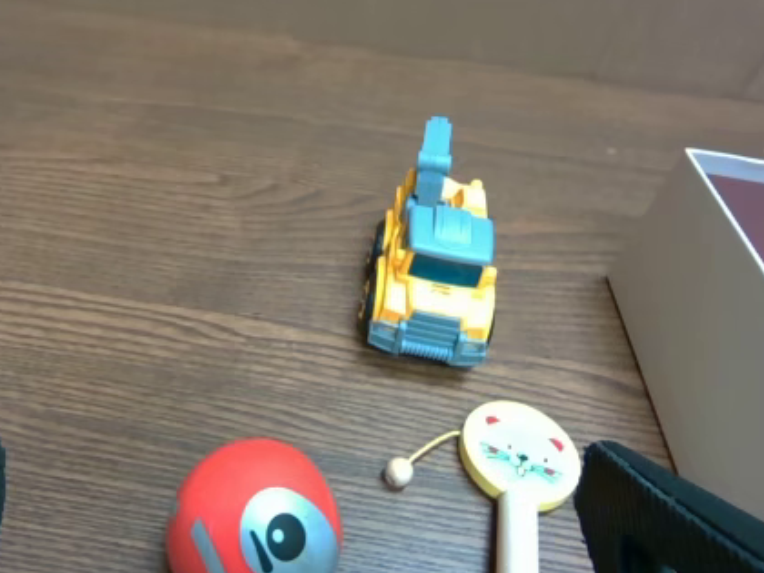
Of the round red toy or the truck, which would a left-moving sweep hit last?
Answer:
The round red toy
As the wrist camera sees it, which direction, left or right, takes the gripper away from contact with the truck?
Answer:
Left
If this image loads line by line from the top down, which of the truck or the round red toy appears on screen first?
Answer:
The truck
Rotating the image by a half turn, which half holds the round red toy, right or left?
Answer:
Right
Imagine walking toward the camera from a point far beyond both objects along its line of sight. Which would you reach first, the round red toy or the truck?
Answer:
The truck
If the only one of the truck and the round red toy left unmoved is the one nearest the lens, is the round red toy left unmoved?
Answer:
Yes
